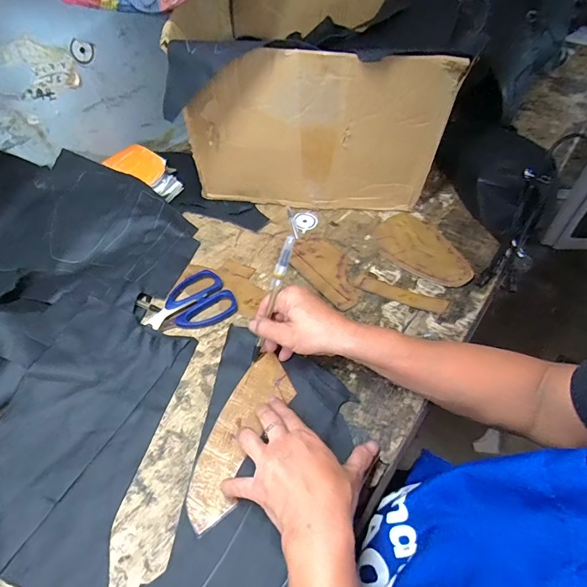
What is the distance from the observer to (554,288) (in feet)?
4.809

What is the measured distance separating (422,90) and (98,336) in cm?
48.2

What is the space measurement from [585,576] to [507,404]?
0.535 ft

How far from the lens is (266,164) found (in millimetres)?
547

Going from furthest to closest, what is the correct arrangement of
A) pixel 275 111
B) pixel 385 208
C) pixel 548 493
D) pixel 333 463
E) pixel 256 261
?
1. pixel 385 208
2. pixel 256 261
3. pixel 275 111
4. pixel 333 463
5. pixel 548 493

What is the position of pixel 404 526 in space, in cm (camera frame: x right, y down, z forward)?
(8.9, 18.8, 30.6)

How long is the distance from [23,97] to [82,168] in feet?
0.369

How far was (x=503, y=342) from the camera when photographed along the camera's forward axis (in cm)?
137.9

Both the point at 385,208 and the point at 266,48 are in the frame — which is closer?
the point at 266,48

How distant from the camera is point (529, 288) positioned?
4.821 ft

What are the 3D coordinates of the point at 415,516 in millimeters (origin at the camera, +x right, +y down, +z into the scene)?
(96, 176, 300)

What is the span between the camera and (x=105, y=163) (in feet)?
2.018

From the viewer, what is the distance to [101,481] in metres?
0.364

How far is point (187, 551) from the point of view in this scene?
12.87 inches

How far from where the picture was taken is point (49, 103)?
548 millimetres

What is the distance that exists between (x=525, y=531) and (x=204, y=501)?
10.11 inches

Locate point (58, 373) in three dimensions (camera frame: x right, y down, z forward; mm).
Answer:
(-258, 88, 417)

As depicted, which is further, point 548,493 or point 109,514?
point 109,514

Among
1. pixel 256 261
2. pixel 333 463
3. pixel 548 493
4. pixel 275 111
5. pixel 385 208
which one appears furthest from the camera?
pixel 385 208

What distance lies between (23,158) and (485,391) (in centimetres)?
67.3

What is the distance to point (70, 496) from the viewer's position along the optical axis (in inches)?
13.96

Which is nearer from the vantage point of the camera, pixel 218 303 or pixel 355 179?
pixel 218 303

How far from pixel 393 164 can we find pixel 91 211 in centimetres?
45.1
